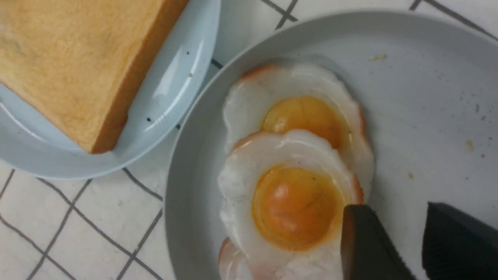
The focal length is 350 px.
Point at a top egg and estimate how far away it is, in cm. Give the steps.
Pixel: (296, 206)
Opposite edges: (221, 204), (347, 204)
Span in pixels = 347 − 221 = 126 px
True span ≈ 6.1 cm
Depth = focal length × true span ÷ span in pixels = 350 × 6.1 ÷ 126 = 16.9 cm
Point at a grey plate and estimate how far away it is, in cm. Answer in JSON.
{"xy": [428, 97], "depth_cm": 15.9}
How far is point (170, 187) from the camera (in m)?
0.178
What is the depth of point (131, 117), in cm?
19.6
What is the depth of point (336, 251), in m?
0.155
